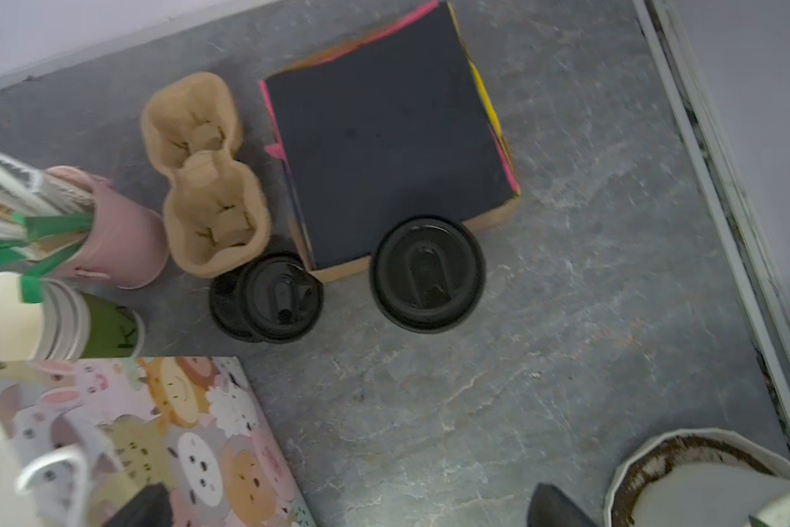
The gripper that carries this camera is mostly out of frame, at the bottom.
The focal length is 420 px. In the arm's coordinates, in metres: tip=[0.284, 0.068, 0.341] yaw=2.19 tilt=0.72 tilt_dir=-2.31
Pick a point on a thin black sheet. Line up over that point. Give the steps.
Thin black sheet: pixel (381, 117)
Going straight down, the gripper lands at: (406, 412)
Offset right in the image ≈ -0.016 m
Offset up in the image ≈ 0.265 m
Image right, in the arm's axes = (cos(yaw), sin(yaw)) = (cos(2.19), sin(2.19)) = (-0.580, 0.814)
Image up, in the arm's axes = (-sin(yaw), cos(yaw)) = (-0.814, -0.580)
Move = offset right · image right + offset up · image up = -0.016 · (-0.580, 0.814) + 0.265 · (-0.814, -0.580) = (-0.206, -0.167) m
New position = tip + move = (0.284, 0.068) + (-0.206, -0.167) = (0.078, -0.099) m
Distance to move = √((-0.206)² + (-0.167)²) = 0.265 m
Lined up already (within 0.02 m)? 0.265 ≥ 0.02, so no
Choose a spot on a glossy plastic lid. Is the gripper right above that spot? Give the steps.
Glossy plastic lid: pixel (427, 263)
Going straight down, the gripper lands at: (406, 412)
Offset right in the image ≈ 0.023 m
Offset up in the image ≈ 0.110 m
Image right, in the arm's axes = (cos(yaw), sin(yaw)) = (cos(2.19), sin(2.19)) = (-0.580, 0.814)
Image up, in the arm's axes = (-sin(yaw), cos(yaw)) = (-0.814, -0.580)
Move = offset right · image right + offset up · image up = 0.023 · (-0.580, 0.814) + 0.110 · (-0.814, -0.580) = (-0.103, -0.045) m
New position = tip + move = (0.284, 0.068) + (-0.103, -0.045) = (0.181, 0.023) m
Distance to move = √((-0.103)² + (-0.045)²) = 0.112 m
Lined up (within 0.02 m)? 0.112 ≥ 0.02, so no
